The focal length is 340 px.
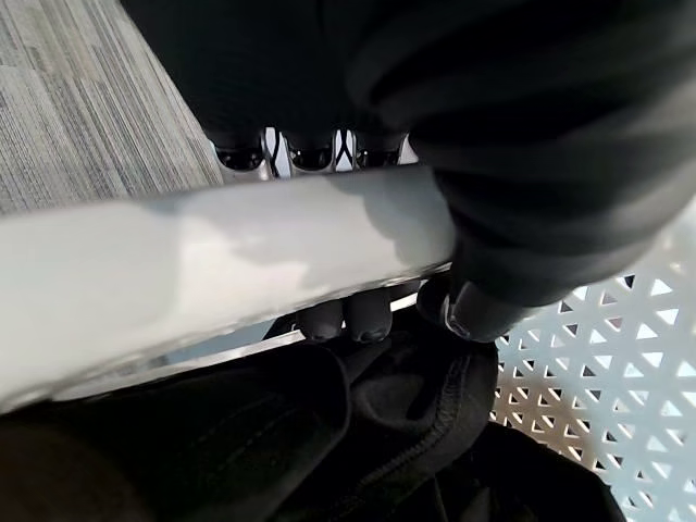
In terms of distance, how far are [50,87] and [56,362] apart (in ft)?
2.67

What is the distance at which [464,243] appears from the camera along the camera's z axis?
80 millimetres

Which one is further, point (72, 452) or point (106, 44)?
point (106, 44)

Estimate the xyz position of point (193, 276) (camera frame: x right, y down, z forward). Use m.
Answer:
(-0.035, -0.001, 0.074)

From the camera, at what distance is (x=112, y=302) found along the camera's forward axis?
0.223ft

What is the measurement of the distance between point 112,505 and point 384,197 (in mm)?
92

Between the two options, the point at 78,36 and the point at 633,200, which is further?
the point at 78,36

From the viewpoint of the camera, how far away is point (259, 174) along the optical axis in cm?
9.9

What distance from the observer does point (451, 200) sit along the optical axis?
7.5 cm

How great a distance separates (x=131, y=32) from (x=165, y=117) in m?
0.20

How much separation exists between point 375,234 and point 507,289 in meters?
0.04

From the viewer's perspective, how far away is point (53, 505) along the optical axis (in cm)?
6.6

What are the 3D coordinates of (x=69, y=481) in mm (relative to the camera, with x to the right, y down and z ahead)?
(-60, 42, 71)

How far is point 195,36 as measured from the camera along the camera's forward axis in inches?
2.28

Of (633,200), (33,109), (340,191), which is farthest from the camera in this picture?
(33,109)

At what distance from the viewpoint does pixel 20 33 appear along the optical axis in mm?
587

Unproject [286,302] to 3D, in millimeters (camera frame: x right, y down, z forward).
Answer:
(-19, 6, 92)

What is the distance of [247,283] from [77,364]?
0.04 m

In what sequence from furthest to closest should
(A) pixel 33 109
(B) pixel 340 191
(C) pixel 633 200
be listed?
(A) pixel 33 109
(B) pixel 340 191
(C) pixel 633 200

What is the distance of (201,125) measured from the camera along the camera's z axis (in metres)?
0.09

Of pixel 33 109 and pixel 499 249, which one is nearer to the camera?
pixel 499 249

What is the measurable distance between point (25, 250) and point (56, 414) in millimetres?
40

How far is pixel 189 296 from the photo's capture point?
7.5 cm
